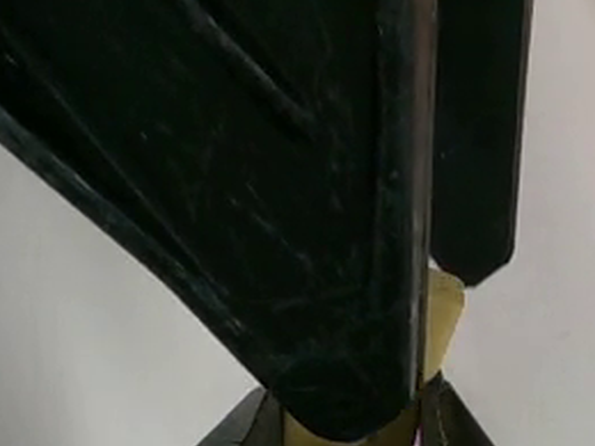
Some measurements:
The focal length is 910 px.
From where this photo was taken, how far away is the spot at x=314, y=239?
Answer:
10 cm
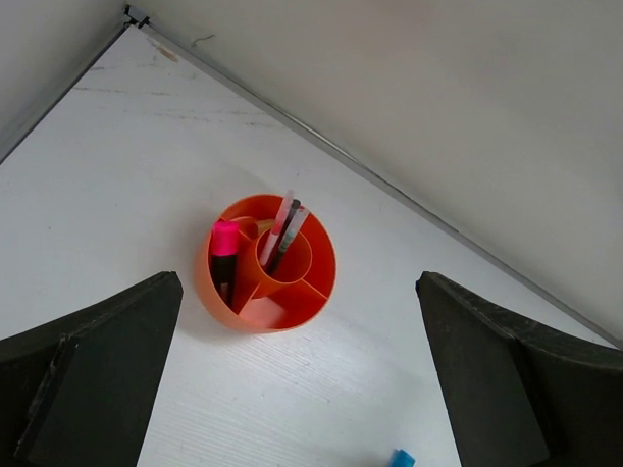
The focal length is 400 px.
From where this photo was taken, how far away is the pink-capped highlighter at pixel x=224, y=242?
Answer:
40 cm
